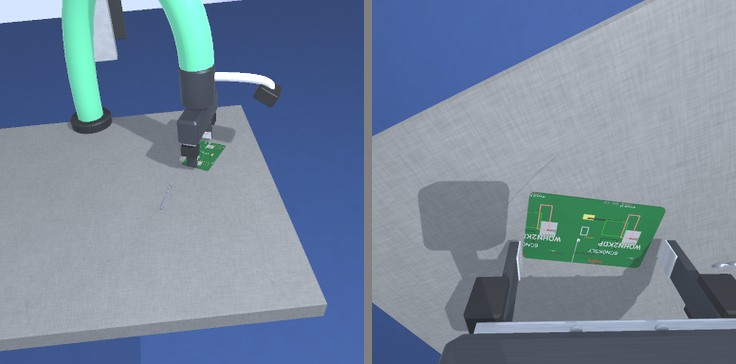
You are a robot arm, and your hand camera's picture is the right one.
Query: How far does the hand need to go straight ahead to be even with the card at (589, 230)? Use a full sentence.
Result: Along where the gripper points, the separation between its tips and the card at (589, 230) is 0.007 m.
